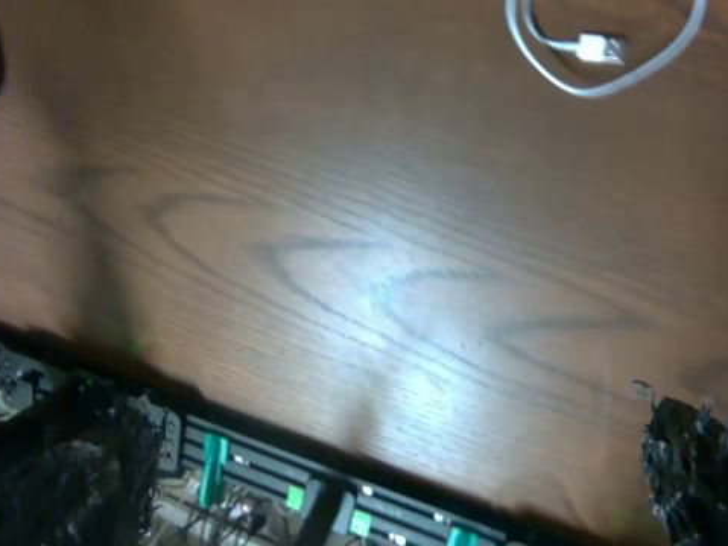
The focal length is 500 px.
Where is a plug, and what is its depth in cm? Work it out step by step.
Position in the image: (601, 49)
Opposite edges: (576, 47), (625, 50)
Apparent size = √((625 − 576)² + (50 − 47)²) = 49 px
True size ≈ 2.9 cm
Distance = focal length × true size ÷ apparent size = 500 × 2.9 ÷ 49 = 29.6 cm
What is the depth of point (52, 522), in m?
0.073
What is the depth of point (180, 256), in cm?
42.4
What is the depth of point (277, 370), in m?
0.436
